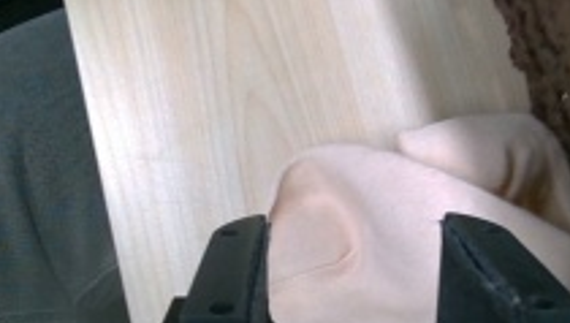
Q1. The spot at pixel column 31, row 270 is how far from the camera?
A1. ~348 millimeters.

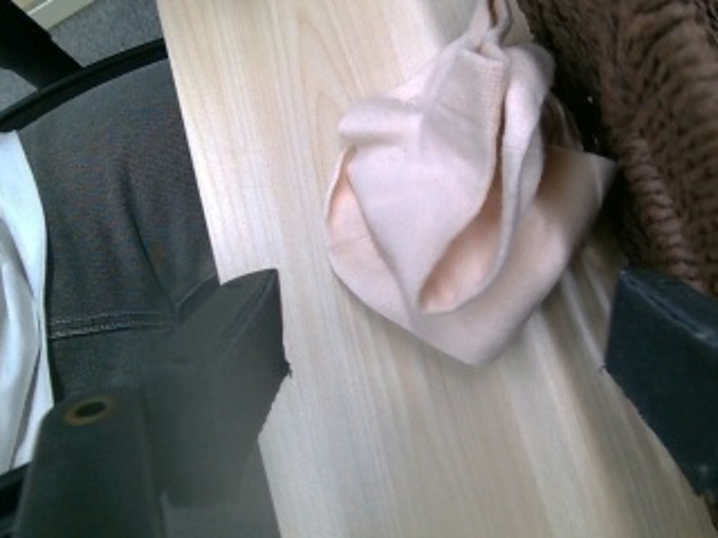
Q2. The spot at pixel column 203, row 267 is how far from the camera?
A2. ~360 millimeters.

